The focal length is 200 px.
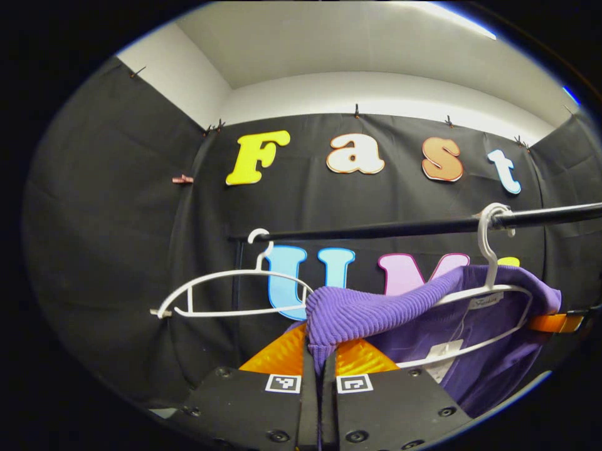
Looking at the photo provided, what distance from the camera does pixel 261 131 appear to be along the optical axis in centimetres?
93.2

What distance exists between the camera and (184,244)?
85.3cm

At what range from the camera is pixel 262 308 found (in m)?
0.67

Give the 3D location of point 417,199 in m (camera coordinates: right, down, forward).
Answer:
(0.418, -0.110, 0.633)

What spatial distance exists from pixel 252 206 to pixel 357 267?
0.49 m

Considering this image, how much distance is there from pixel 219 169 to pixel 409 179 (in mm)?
867

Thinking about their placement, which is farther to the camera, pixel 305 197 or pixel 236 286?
pixel 305 197

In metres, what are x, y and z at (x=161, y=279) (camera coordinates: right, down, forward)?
(-0.682, 0.287, 0.766)

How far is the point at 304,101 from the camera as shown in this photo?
53.32 inches

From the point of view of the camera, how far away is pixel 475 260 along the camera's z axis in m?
0.51

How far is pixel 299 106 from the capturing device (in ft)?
4.40

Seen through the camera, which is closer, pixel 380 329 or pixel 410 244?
pixel 380 329

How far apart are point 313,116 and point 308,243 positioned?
731 millimetres

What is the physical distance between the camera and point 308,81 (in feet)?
4.82

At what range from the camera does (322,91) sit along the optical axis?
4.460 feet

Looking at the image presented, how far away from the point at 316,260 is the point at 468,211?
0.61 m

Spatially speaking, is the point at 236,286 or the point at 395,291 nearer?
the point at 236,286
